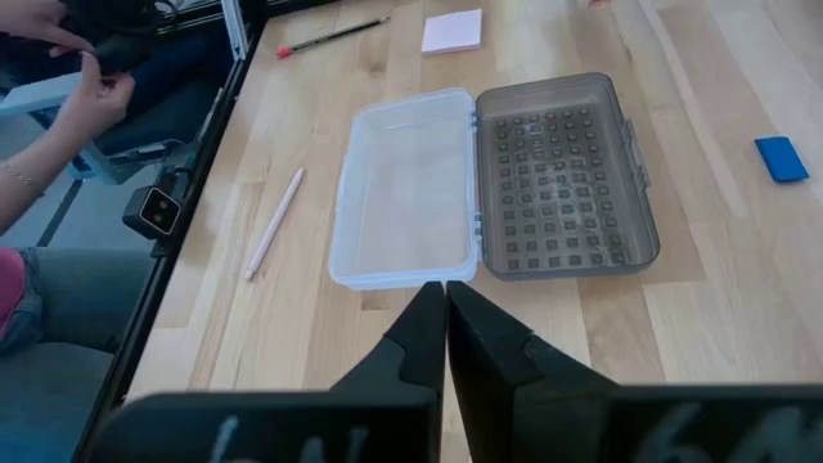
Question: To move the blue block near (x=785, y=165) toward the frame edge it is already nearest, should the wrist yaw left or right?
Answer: left

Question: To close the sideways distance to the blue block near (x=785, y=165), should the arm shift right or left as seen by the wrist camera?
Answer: right

